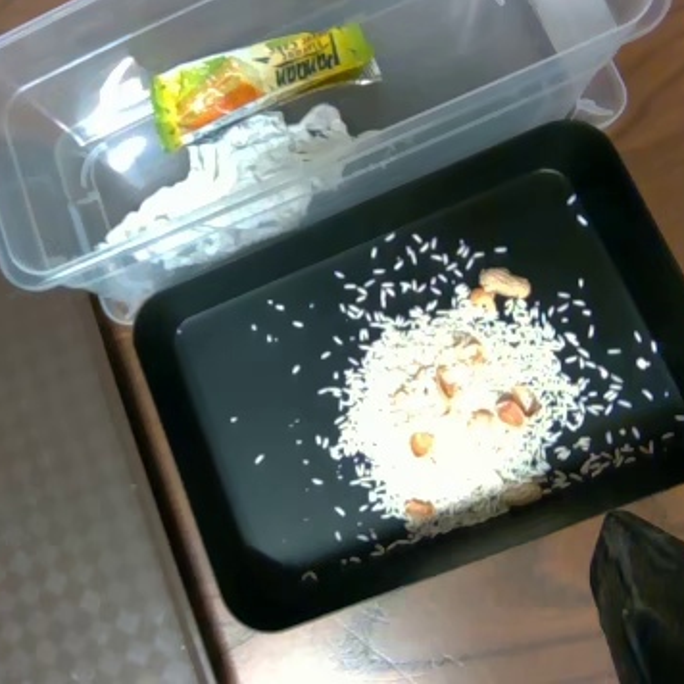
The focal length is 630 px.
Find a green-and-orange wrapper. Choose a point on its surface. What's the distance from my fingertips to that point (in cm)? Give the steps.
Where the fingertips would meet: at (275, 564), depth ≈ 9.5 cm
Green-and-orange wrapper: at (252, 83), depth ≈ 36.4 cm
Ahead = object depth − fingertip depth = 36.4 − 9.5 = 26.9 cm
Right of the fingertips ≈ -1.4 cm
Down from the fingertips ≈ -18.2 cm
Total distance = √(ahead² + right² + down²) = √(26.9² + (-1.4)² + (-18.2)²) = 32.5 cm
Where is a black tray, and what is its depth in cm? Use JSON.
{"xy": [243, 550], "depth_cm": 35.0}
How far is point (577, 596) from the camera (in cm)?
32.3
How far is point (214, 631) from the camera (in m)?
0.353
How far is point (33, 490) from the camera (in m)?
0.380
